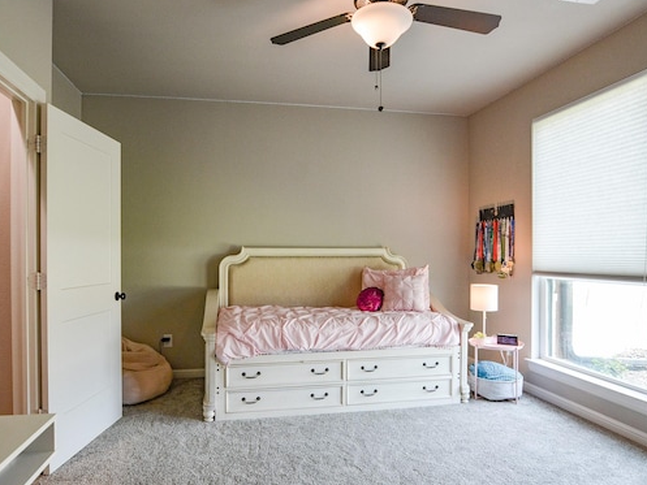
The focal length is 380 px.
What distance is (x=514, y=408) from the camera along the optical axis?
2.98m

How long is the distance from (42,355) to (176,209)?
1.93m

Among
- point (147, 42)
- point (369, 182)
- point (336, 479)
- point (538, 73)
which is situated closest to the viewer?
point (336, 479)

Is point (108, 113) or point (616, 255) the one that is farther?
point (108, 113)

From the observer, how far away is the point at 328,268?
12.6 ft

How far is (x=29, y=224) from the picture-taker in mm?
1926

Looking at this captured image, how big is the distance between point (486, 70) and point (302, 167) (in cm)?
182

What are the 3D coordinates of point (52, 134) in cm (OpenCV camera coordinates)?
(-151, -60, 200)

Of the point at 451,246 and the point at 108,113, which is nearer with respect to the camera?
the point at 108,113

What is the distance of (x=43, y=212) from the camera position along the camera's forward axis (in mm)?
1942

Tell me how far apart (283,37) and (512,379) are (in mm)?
2995

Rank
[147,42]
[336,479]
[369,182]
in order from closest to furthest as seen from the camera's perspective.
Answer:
1. [336,479]
2. [147,42]
3. [369,182]

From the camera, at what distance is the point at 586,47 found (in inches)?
115

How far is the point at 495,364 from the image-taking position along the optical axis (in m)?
3.34

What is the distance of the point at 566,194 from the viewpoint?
3.08m

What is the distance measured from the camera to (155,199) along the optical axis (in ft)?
11.7

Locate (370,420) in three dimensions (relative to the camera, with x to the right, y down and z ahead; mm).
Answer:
(331, 1289, 2709)

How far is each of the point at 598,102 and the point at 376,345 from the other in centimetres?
237

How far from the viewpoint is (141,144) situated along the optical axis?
11.7ft

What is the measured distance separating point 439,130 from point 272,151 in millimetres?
1864

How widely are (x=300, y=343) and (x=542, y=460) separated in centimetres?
160

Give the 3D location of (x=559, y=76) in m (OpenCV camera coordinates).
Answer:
(1.86, -1.32, 3.17)
